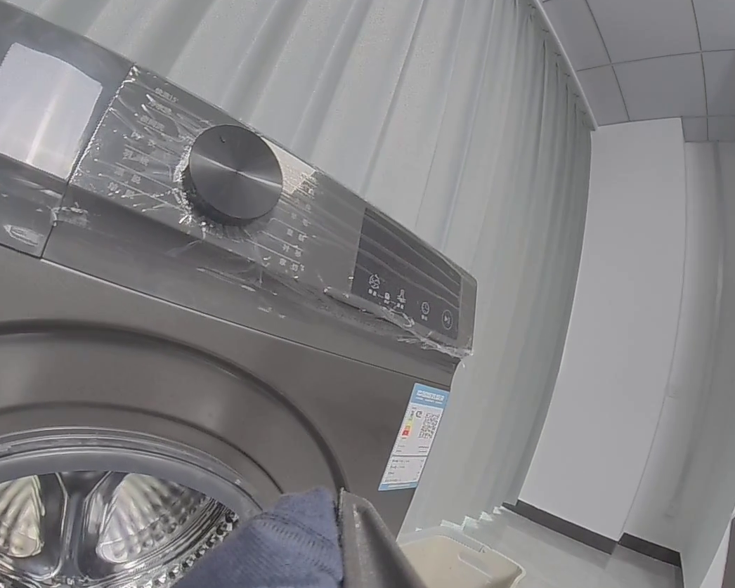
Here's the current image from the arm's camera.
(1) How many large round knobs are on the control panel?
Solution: One knob.
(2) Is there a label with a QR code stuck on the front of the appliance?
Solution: Yes, there is.
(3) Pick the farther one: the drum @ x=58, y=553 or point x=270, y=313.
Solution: The drum @ x=58, y=553.
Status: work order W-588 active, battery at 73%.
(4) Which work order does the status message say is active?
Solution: The active work order is W-588.
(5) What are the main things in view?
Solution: A grey washing machine, a dark blue cloth, a pale curtain, a cream-coloured basket and white walls.
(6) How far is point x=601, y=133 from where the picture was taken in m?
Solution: 2.605 m.
